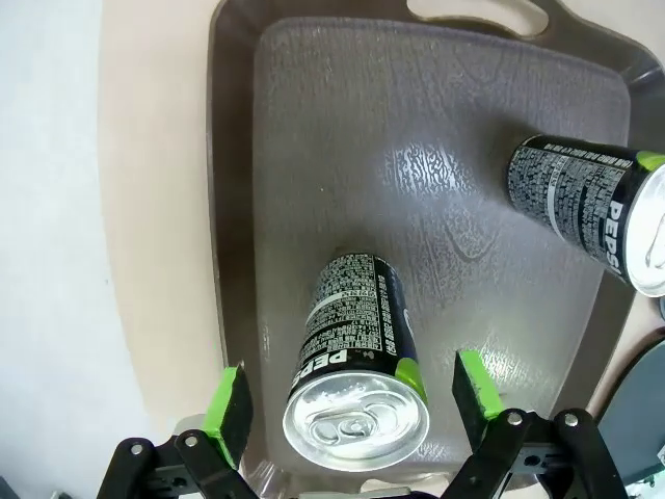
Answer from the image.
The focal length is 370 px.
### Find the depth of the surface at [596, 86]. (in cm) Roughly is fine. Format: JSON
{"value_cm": 18}

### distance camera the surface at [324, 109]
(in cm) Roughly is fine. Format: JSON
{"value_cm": 19}

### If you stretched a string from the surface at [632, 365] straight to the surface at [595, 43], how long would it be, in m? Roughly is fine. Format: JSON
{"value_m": 0.28}

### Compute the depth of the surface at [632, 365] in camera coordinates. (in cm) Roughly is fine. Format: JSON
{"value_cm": 27}

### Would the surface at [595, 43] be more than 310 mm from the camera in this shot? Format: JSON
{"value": false}

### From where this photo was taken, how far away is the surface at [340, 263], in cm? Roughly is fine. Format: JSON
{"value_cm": 21}

